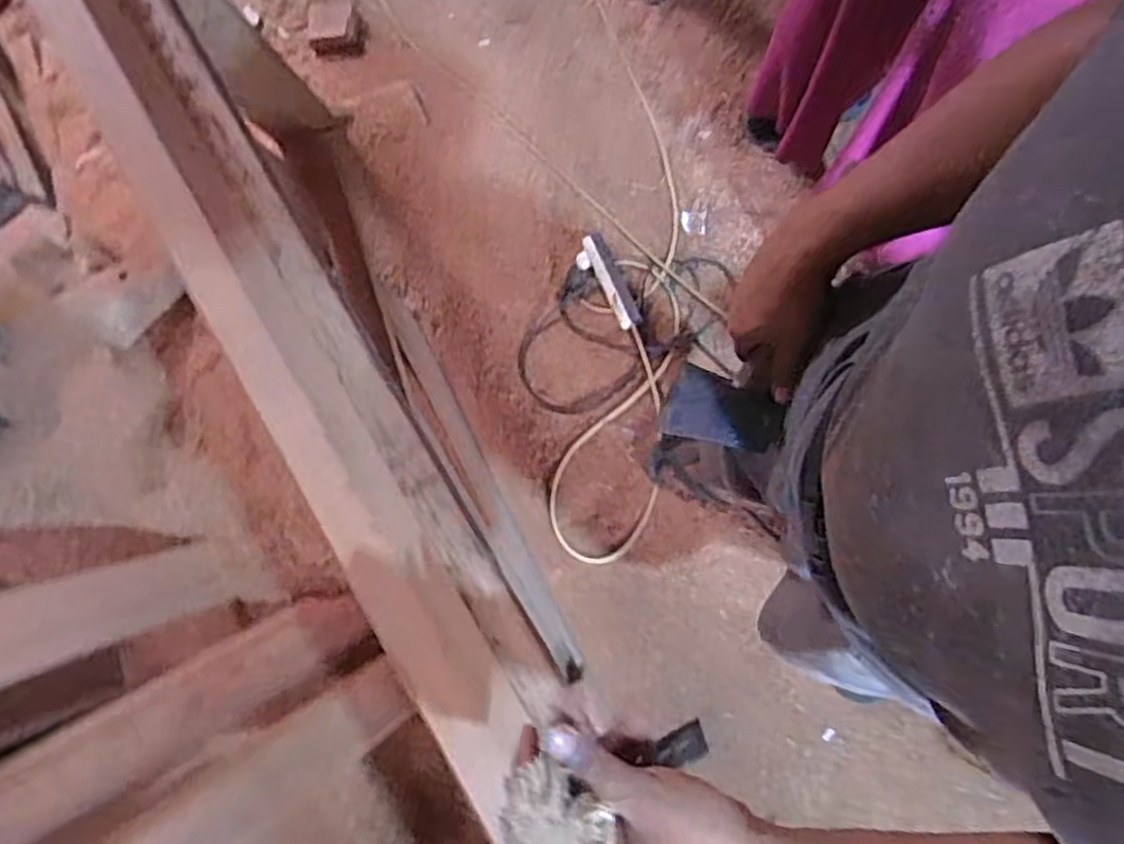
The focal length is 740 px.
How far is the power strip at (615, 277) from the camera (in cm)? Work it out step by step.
Edges: (588, 235), (635, 328)
Actual size ≈ 21.0 cm
Size in pixels = √((635 − 588)² + (328 − 235)²) = 104 px
Distance from the camera = focal length × actual size / size in pixels = 740 × 21.0 / 104 = 149.4 cm
